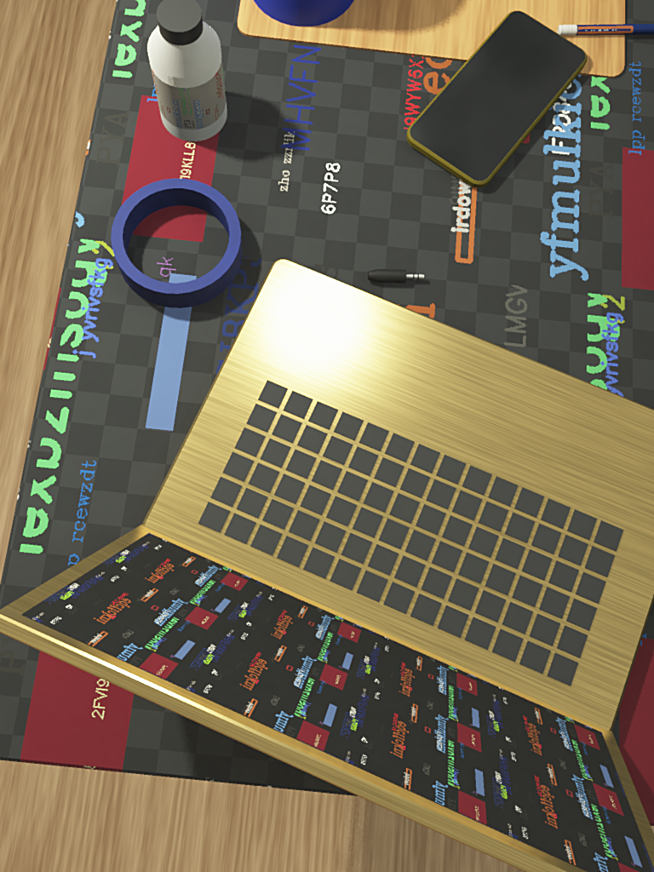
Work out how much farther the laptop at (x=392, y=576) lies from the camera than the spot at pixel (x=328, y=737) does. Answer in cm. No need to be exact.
19
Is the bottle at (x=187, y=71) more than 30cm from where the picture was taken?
yes
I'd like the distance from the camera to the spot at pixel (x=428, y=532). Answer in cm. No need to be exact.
63
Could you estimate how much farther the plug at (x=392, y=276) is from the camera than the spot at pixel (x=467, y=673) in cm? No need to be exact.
9
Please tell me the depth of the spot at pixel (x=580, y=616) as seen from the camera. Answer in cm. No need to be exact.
62
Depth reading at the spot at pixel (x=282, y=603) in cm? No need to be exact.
59
